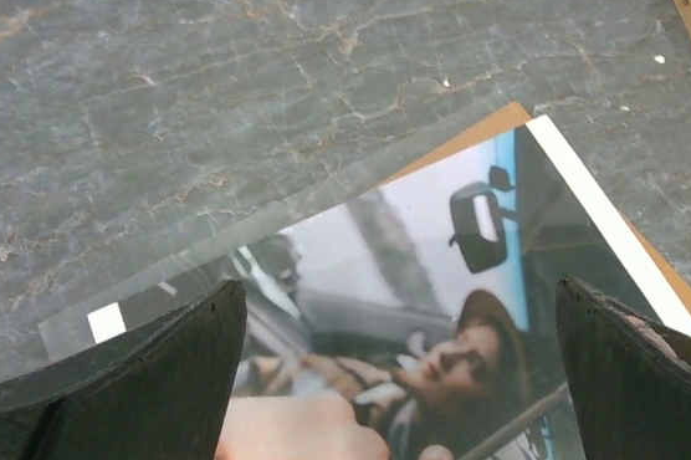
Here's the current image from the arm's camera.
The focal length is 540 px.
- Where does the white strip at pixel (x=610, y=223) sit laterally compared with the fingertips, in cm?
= right: 12.8
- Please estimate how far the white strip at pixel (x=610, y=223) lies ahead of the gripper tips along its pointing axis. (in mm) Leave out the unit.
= 126
